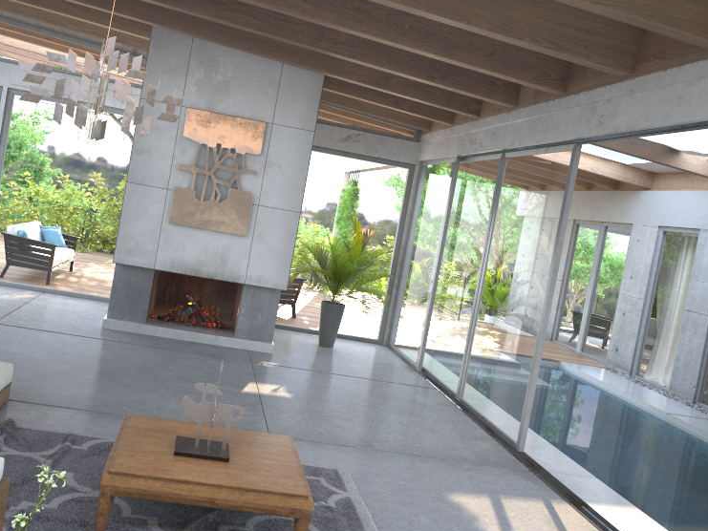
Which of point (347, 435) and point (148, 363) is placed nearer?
point (347, 435)

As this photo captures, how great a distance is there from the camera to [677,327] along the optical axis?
12.9m

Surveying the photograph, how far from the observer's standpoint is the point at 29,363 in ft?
24.3

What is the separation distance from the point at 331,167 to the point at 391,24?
205 inches

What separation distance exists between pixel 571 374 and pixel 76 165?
8081 mm

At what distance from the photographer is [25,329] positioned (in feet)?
28.9

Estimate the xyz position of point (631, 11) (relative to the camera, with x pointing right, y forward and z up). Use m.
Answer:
(1.59, 4.90, 1.46)

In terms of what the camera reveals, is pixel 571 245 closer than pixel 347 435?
No

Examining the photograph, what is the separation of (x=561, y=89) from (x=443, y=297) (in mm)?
3713

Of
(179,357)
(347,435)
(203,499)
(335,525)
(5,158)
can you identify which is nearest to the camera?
(203,499)

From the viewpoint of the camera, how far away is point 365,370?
10142 mm

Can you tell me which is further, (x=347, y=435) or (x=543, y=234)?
(x=543, y=234)

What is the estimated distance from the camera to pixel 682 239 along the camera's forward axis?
13.2 meters

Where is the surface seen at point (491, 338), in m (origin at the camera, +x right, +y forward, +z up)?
(1.38, 8.59, -0.74)

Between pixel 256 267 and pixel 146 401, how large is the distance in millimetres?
3339

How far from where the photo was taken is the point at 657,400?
11.8 meters

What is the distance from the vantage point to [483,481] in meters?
6.37

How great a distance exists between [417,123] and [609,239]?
554cm

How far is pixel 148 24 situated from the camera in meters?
9.97

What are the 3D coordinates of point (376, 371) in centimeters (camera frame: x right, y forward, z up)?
(27, 1015, -127)

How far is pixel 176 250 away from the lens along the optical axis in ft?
32.1

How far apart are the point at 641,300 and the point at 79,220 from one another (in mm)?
8866

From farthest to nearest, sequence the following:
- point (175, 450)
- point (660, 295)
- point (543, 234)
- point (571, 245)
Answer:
1. point (571, 245)
2. point (660, 295)
3. point (543, 234)
4. point (175, 450)
